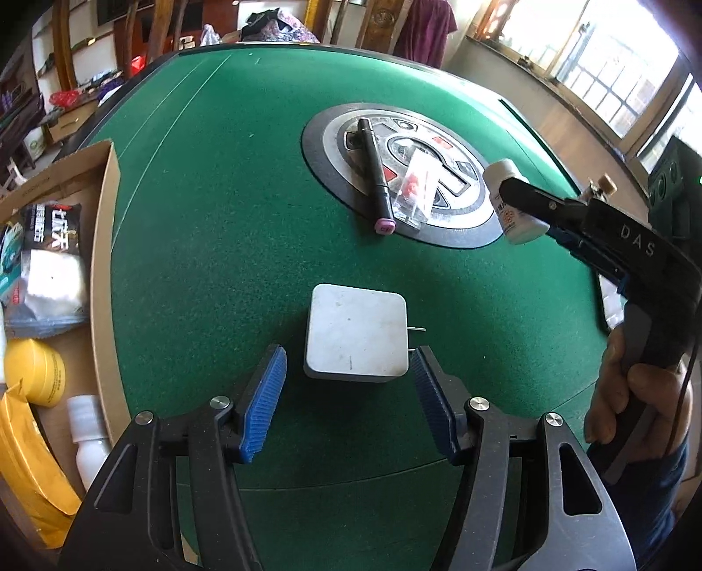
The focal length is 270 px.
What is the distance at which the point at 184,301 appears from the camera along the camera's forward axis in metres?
0.136

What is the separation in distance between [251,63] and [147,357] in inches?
17.79

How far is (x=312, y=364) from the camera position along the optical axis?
0.363ft

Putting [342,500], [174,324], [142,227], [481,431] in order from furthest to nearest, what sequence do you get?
[142,227]
[174,324]
[342,500]
[481,431]

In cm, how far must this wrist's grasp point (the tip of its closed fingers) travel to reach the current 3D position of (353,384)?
1.9

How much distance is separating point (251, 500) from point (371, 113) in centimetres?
36.6

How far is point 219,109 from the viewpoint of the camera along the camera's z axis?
229 millimetres

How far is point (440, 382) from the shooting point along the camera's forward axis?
8.8 cm

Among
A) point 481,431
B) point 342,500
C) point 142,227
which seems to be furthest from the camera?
point 142,227

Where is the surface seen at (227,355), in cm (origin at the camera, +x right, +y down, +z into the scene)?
(-6.4, 3.7, 12.9)

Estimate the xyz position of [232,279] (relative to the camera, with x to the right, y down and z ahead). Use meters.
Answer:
(-0.068, -0.004, 0.149)

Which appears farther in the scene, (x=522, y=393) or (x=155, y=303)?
(x=522, y=393)

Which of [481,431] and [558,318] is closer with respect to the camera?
[481,431]

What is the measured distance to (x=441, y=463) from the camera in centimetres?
12.5

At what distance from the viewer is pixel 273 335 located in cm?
14.0

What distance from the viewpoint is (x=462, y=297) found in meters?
0.179

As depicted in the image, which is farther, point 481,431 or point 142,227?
point 142,227

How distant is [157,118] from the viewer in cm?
20.9

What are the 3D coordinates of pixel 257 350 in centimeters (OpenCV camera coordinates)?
(-4.8, 3.4, 13.5)

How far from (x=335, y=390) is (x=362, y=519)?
7.6cm

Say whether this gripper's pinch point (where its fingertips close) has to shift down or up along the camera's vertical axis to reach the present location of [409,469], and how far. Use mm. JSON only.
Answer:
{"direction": "down", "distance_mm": 66}

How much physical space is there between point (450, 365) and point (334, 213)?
0.129 meters

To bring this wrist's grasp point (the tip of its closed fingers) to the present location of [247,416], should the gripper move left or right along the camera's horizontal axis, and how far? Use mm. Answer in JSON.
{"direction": "left", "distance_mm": 30}

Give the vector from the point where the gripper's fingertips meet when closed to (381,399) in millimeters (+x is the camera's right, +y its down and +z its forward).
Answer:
(19, 26, 6)

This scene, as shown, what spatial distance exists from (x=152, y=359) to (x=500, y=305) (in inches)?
9.33

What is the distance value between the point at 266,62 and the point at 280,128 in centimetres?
25.1

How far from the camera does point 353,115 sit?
26.2 centimetres
